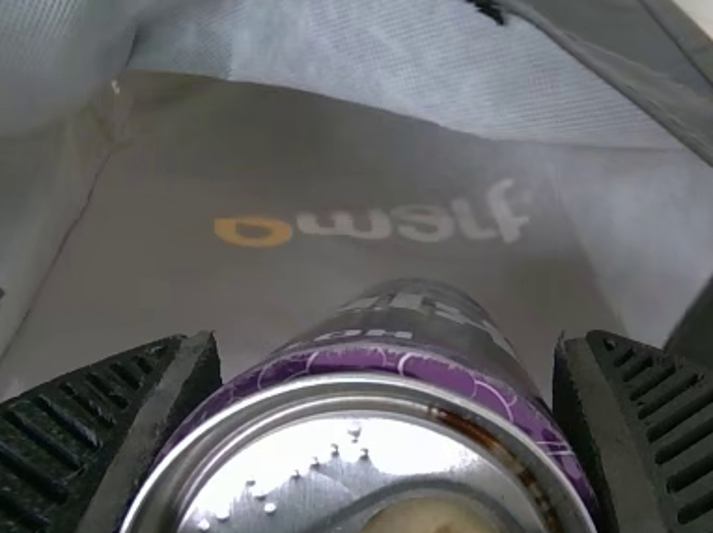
range delta the spot at (583, 103) minus the spot at (150, 489) (centimeters): 10.8
farther from camera (the spot at (297, 209) vs the spot at (488, 123)): spot at (297, 209)
the spot at (700, 399) distance from lens (centimeters): 9.0
